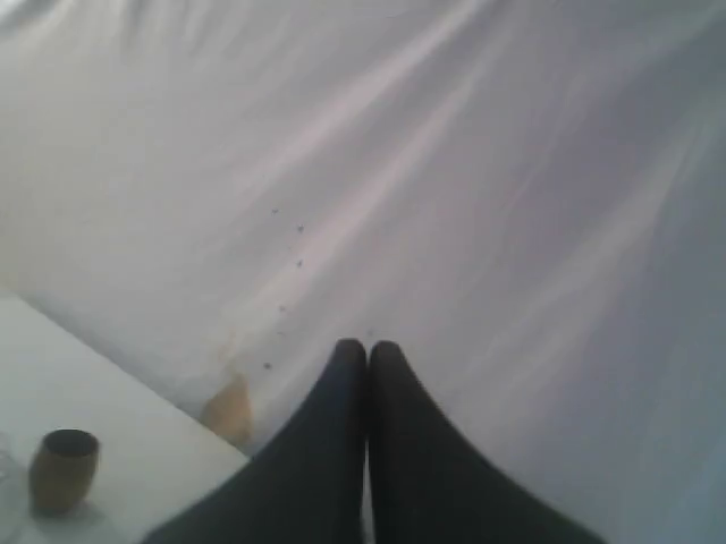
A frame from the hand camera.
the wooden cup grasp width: 7.6 cm.
